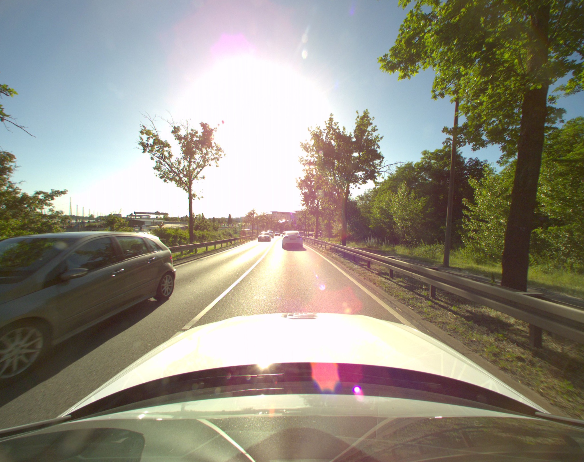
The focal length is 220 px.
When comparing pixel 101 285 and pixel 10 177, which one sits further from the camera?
pixel 10 177

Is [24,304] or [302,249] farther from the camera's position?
[302,249]

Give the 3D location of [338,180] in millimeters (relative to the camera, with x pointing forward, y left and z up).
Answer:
(14573, -2828, 3261)

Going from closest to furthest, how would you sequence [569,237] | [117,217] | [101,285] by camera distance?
[101,285], [569,237], [117,217]

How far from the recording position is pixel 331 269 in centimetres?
863

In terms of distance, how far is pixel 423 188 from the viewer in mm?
26071

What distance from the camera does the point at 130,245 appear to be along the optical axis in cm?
547

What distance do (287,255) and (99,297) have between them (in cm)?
1065

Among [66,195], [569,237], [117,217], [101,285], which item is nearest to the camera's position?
[101,285]

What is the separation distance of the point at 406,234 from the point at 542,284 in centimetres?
1467

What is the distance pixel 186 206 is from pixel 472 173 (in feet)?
96.2

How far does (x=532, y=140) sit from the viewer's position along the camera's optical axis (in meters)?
3.50

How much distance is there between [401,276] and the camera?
22.7ft

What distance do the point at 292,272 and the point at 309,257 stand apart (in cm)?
468

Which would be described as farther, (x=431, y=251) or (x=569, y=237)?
(x=431, y=251)

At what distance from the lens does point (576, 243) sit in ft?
25.0

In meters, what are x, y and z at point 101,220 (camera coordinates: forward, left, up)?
(20.10, 17.88, 0.86)

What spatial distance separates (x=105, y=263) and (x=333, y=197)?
532 inches

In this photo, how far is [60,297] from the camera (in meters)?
2.90

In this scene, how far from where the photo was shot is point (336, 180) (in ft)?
58.1

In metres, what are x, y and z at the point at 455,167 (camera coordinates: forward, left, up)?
(9.34, -6.81, 2.63)

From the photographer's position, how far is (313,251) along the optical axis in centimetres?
1645

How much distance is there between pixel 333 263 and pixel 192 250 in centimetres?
942
